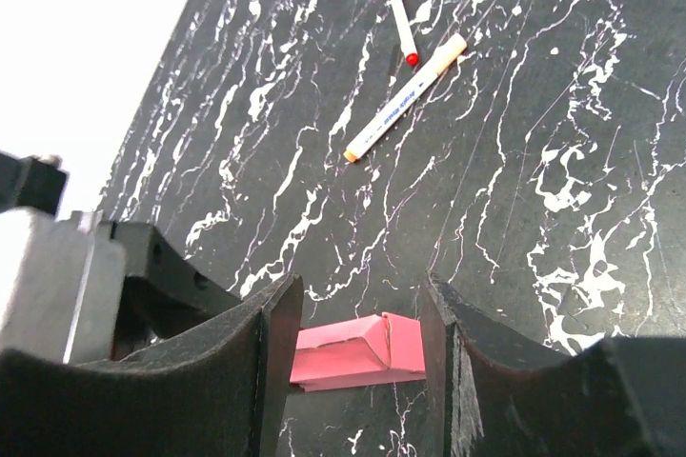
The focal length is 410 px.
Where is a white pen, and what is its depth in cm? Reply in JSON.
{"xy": [448, 51], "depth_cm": 30.0}
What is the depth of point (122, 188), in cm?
52.4
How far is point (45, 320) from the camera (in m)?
0.078
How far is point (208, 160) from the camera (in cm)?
43.9
